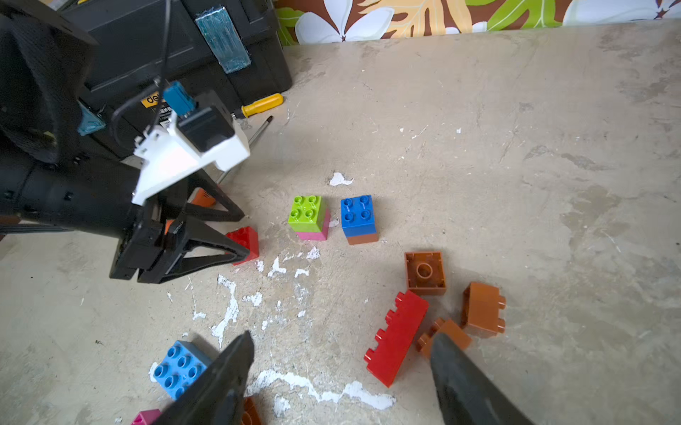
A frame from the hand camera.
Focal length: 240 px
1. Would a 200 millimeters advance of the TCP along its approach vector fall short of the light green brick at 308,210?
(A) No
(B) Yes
A
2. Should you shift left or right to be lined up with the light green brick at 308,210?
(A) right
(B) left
B
